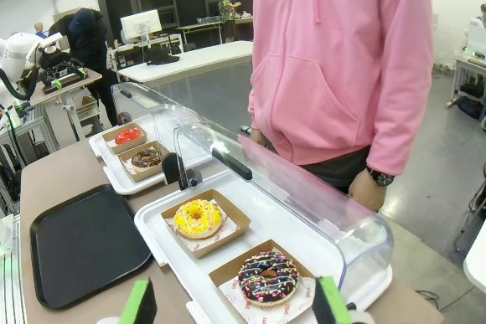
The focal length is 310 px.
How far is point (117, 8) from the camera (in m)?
4.750
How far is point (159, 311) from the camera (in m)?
0.472
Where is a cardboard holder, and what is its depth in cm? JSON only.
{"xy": [234, 213], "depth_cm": 59.1}
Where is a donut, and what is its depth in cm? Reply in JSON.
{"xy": [267, 275], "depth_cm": 44.7}
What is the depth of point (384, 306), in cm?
39.6
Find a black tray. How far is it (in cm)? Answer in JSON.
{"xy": [86, 243], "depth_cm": 65.8}
